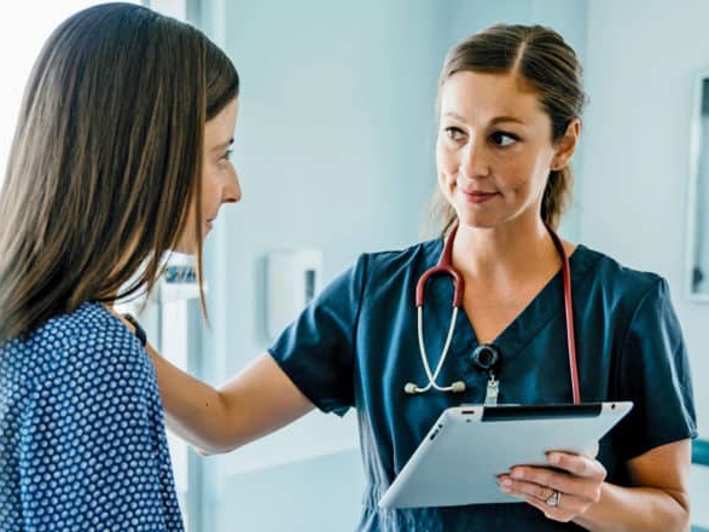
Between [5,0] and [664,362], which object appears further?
[5,0]

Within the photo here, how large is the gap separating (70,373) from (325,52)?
4.72 ft

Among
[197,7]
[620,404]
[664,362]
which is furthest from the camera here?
[197,7]

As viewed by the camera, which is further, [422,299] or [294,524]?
[294,524]

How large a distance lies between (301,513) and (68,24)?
1459 mm

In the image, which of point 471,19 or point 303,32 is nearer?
point 303,32

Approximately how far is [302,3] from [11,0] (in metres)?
0.67

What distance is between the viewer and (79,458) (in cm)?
59

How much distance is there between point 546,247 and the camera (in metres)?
1.12

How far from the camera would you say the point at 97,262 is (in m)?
0.67

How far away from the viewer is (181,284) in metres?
1.61

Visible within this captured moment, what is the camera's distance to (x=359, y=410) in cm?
114

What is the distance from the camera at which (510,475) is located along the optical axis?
34.1 inches

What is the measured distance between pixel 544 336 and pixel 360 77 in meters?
1.15

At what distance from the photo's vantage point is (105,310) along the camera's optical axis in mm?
653

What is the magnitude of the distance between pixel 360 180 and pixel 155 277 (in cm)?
130

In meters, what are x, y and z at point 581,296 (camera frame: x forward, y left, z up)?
(1.06, -0.32, -0.04)

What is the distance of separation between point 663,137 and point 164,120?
5.89ft

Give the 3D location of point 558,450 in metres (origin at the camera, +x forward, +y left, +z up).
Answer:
(0.84, -0.23, -0.21)

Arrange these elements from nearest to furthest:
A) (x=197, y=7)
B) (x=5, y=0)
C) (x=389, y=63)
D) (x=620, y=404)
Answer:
1. (x=620, y=404)
2. (x=5, y=0)
3. (x=197, y=7)
4. (x=389, y=63)

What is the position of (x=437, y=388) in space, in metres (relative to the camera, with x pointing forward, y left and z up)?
(1.04, -0.11, -0.17)

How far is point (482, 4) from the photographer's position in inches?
85.9

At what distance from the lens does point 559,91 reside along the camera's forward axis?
1049mm
